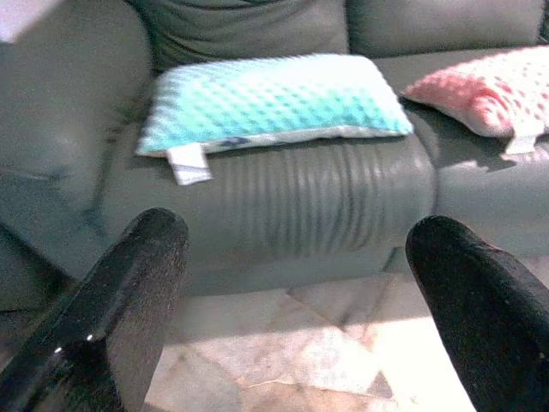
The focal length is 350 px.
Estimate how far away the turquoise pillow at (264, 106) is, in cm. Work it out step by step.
Physical size ≈ 41.6 cm
Opposite edges: (140, 135), (385, 80)
Size in the image = sqrt((385 - 140)^2 + (135 - 80)^2) = 251 px
Depth = focal length * physical size / size in the image = 350 * 41.6 / 251 = 58.0 cm
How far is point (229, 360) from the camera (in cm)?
79.4
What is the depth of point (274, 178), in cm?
54.2
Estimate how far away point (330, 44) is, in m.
0.881
